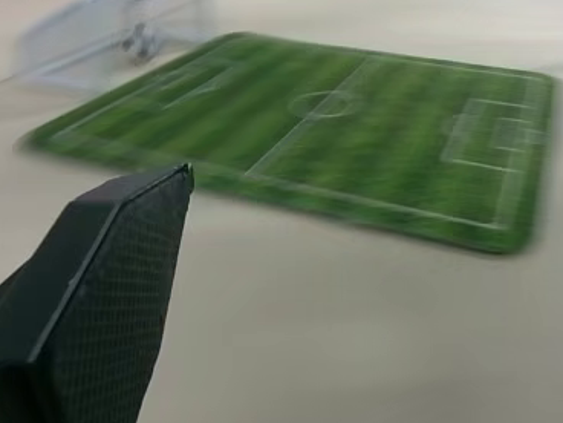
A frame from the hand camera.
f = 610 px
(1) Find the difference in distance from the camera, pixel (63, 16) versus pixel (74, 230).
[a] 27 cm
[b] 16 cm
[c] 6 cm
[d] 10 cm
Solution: a
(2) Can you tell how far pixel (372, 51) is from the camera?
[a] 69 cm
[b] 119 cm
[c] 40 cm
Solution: c
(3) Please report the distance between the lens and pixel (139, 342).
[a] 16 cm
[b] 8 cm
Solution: b
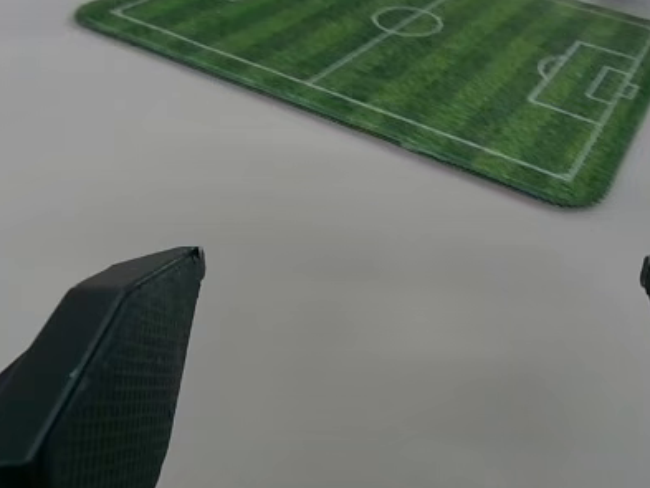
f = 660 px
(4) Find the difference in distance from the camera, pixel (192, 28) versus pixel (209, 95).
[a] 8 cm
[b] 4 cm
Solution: b
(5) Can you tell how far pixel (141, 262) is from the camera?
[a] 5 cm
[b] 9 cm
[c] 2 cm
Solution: b
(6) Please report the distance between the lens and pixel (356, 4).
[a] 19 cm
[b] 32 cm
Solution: b
